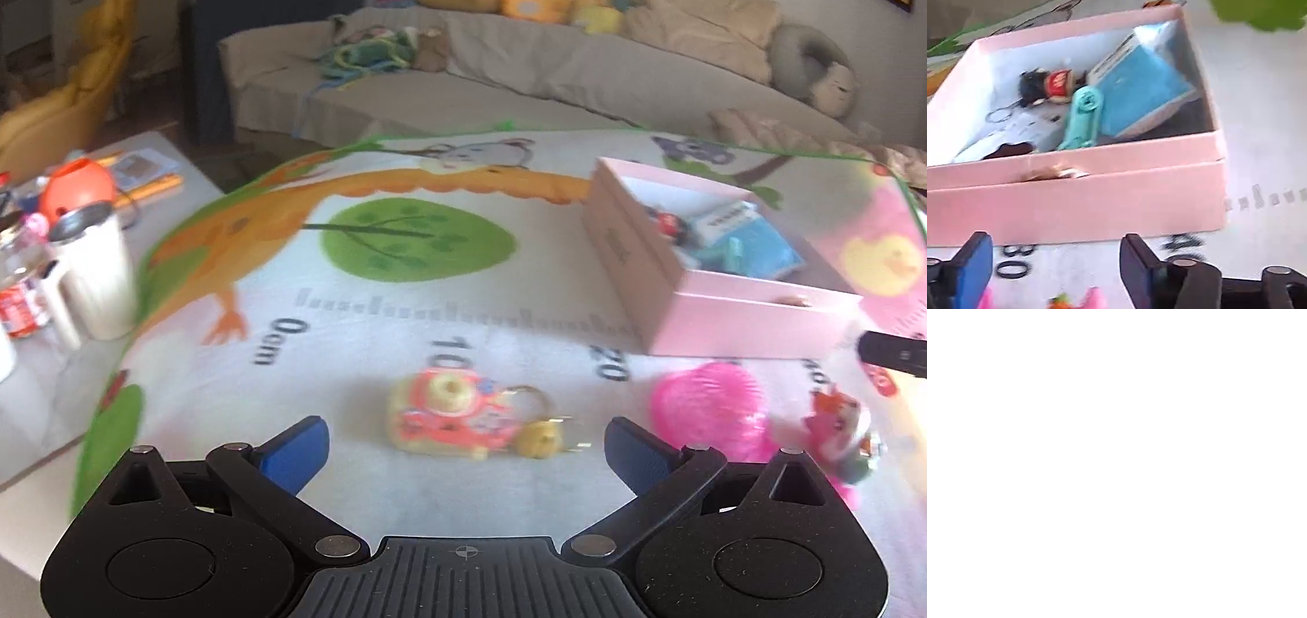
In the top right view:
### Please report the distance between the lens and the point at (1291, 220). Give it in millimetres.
It's 238 mm away.

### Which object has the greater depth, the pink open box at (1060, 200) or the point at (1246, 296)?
The pink open box at (1060, 200) lies farther out.

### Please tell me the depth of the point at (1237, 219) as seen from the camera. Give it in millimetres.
Roughly 248 mm from the viewpoint.

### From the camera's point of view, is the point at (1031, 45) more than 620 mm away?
no

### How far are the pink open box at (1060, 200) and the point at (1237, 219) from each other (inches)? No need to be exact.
About 4 in, straight-line.

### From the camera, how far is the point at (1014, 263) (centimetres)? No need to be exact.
Roughly 25 cm from the viewpoint.

